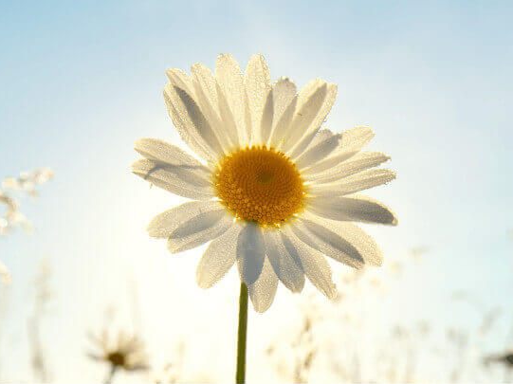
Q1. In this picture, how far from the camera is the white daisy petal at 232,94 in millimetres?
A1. 141 millimetres

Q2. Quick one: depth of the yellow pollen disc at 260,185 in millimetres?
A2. 145 millimetres

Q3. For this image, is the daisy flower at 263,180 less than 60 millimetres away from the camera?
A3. no

